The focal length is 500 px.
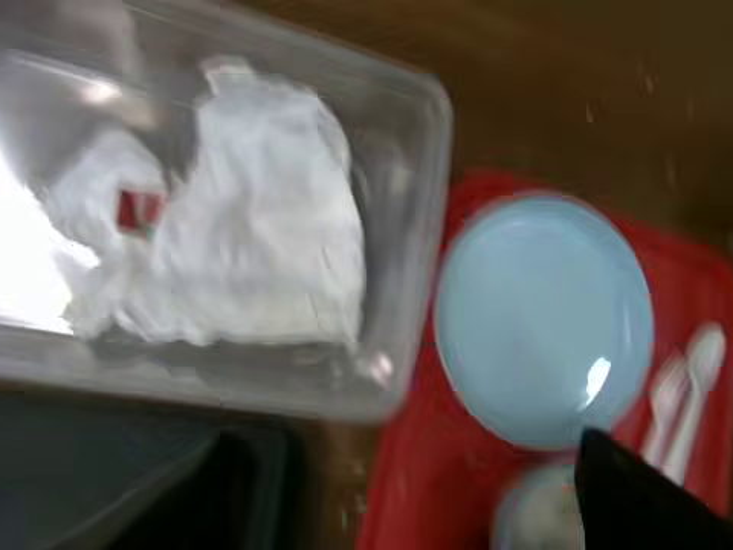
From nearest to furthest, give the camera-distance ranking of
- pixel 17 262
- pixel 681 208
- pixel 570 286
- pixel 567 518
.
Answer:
pixel 17 262
pixel 567 518
pixel 570 286
pixel 681 208

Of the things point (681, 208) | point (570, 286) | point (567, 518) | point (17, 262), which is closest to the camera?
point (17, 262)

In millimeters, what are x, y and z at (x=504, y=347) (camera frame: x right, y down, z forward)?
(104, 54, 363)

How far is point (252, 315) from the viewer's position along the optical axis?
1.028 ft

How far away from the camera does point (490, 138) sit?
1.252 ft

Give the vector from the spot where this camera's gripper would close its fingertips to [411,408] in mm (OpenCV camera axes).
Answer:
(23, 60, 251)

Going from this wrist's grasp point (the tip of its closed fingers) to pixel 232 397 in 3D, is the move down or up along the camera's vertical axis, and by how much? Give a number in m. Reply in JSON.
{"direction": "down", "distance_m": 0.044}

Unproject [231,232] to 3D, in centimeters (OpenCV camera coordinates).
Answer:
(-7.9, -2.5, 30.3)

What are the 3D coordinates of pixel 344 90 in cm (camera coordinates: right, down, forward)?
(-1.2, -10.6, 28.8)

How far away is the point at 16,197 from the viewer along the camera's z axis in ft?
1.004

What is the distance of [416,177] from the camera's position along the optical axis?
0.290 meters

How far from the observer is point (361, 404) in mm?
338

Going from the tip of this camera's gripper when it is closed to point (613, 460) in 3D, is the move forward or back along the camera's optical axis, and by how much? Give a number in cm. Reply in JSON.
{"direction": "back", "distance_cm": 2.1}

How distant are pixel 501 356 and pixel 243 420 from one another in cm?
18.5

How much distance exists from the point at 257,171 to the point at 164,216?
0.059 metres

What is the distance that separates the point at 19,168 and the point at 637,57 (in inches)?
18.78

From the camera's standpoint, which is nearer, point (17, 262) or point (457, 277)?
point (17, 262)

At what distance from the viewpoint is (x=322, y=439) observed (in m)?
0.335

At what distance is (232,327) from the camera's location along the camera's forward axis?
1.028 ft

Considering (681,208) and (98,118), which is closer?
(98,118)

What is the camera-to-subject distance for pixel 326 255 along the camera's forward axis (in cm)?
31.7

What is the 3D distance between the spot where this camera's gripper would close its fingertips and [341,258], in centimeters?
22.7

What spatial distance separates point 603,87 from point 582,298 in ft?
0.614

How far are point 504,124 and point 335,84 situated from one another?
164mm

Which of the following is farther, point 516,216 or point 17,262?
point 516,216

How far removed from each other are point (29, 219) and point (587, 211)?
0.371 metres

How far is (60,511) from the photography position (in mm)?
299
